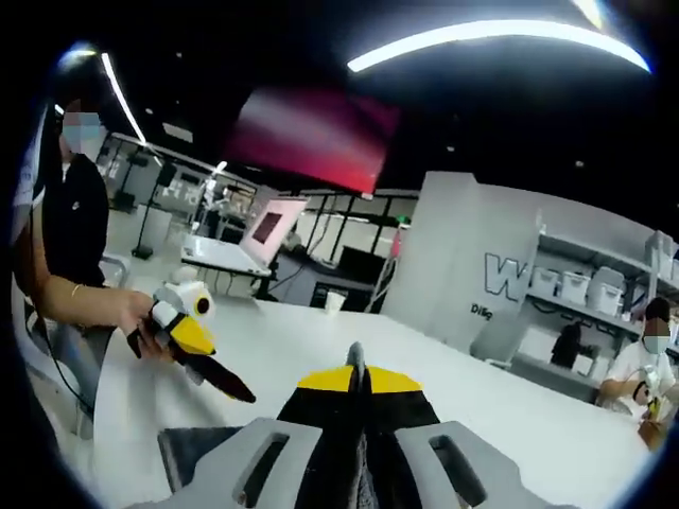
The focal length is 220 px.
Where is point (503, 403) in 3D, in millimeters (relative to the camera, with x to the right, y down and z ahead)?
(446, 407, 452)

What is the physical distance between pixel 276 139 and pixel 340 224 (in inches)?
183.42

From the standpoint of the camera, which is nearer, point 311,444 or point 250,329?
point 311,444

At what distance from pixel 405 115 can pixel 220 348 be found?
87.3cm

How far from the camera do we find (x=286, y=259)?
9.019 ft

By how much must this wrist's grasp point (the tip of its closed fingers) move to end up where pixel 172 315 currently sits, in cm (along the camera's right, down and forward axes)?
(-18.6, -0.6, 3.6)

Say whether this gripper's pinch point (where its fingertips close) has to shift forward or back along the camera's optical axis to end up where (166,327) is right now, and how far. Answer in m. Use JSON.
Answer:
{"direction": "forward", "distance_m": 0.026}

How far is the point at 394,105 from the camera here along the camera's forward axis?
25.33 inches

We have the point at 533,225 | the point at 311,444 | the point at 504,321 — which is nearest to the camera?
the point at 311,444

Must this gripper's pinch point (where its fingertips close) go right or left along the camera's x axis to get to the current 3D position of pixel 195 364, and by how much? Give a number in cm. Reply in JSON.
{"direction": "left", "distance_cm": 18.9}

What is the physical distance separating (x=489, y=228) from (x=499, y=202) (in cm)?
44.5

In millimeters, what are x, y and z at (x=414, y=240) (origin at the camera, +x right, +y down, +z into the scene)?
(952, -375, 3299)

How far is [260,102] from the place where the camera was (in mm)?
668

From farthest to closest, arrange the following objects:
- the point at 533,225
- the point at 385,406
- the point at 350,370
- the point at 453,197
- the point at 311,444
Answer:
the point at 453,197 → the point at 533,225 → the point at 350,370 → the point at 385,406 → the point at 311,444

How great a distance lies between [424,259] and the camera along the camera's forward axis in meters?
3.138

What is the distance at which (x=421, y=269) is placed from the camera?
10.290ft

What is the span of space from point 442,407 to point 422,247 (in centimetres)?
296.6

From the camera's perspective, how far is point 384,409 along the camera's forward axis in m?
0.069

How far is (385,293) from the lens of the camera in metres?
3.398

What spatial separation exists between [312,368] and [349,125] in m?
0.730

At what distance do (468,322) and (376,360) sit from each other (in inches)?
104.20

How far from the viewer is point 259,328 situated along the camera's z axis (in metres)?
0.537

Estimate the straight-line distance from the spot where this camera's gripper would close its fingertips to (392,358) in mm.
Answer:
580

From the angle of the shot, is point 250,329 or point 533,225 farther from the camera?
point 533,225

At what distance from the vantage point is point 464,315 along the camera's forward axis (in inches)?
108.75

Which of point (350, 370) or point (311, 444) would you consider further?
point (350, 370)

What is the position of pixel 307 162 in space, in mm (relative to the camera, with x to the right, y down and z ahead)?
(-143, -332, 666)
